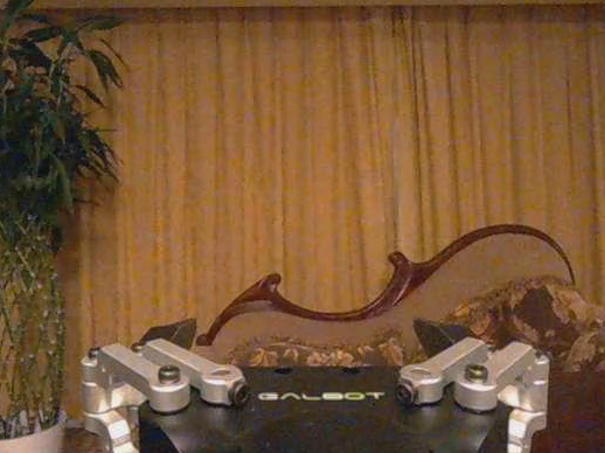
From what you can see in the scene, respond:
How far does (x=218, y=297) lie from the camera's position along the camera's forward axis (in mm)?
2541

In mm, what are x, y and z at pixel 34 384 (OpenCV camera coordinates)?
(-1134, 670, 1893)

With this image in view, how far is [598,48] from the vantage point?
272.9 centimetres

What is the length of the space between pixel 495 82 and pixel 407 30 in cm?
59.4

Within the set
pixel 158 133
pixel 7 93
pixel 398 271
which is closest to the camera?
pixel 7 93

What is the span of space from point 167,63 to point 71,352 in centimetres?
165.4

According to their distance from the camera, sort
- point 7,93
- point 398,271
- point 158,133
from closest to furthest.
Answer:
point 7,93, point 398,271, point 158,133

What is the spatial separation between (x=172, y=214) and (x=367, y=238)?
1.088 meters

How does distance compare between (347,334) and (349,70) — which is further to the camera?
(349,70)

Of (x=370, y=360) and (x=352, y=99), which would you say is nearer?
(x=370, y=360)

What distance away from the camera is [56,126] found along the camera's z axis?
5.488 ft

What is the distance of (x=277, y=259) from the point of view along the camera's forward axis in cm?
255.8

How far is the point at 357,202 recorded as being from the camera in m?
2.586

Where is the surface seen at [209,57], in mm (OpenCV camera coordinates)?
(-519, -945, 2531)

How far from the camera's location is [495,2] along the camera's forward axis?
2.621m

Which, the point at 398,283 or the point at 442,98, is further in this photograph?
the point at 442,98

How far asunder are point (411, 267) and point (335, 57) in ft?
4.212

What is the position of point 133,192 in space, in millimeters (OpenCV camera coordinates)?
(-929, -191, 2486)

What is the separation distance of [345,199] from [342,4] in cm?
108.7

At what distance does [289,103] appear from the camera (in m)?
2.565

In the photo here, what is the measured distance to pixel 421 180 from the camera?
8.565 ft

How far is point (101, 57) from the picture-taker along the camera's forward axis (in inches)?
78.73

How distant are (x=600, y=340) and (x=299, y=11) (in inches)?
84.83
